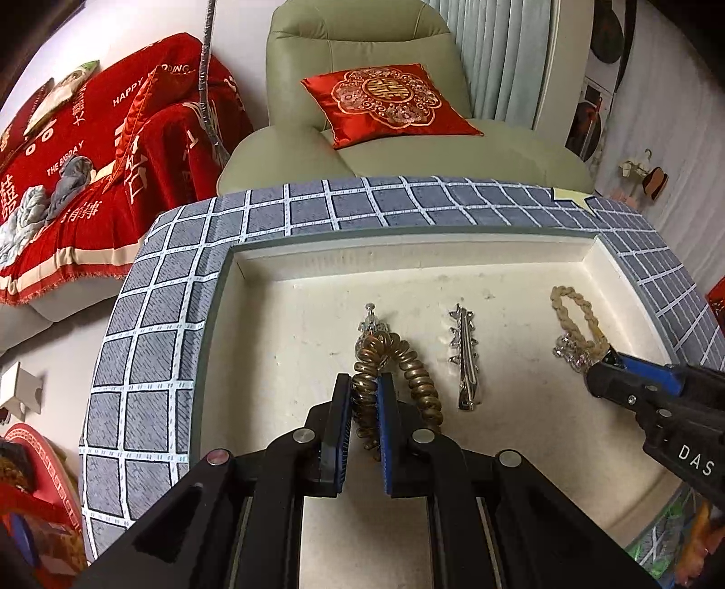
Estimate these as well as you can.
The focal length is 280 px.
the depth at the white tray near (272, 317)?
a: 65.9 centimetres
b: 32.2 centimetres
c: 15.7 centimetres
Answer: c
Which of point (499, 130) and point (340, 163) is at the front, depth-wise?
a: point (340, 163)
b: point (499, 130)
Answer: a
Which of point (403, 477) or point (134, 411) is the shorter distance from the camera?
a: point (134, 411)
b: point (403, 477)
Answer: b
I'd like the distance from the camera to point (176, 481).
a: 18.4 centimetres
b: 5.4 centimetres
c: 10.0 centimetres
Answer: c
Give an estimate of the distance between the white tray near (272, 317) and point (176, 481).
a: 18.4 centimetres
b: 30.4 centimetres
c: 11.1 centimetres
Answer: c
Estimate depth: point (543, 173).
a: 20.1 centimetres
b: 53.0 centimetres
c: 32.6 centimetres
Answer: b
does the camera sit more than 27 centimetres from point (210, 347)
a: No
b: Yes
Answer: a
